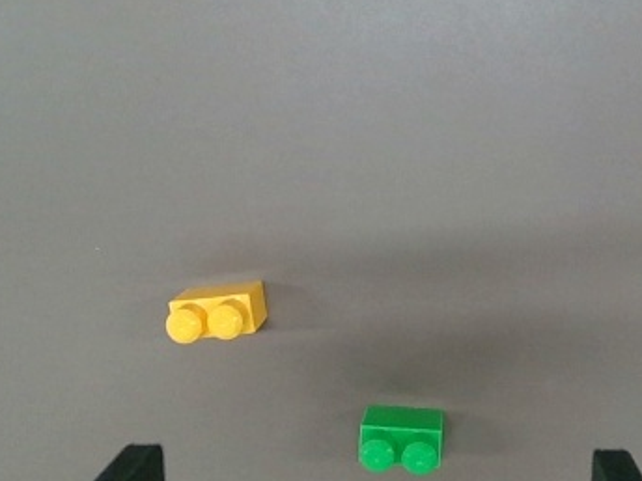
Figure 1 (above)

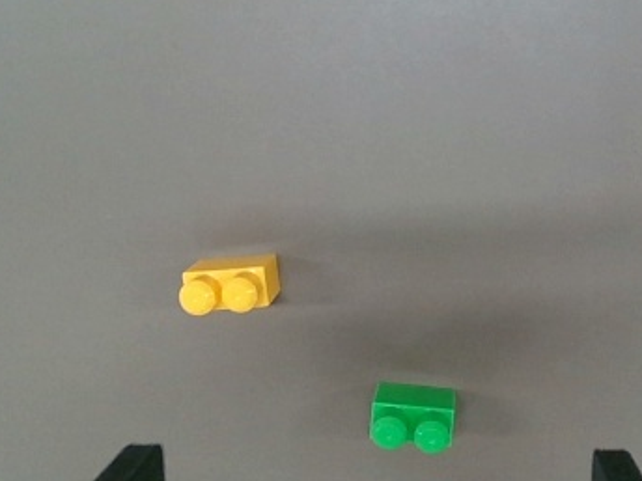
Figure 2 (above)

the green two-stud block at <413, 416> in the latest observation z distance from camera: 21.3 inches
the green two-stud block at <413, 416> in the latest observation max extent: 2.5 inches
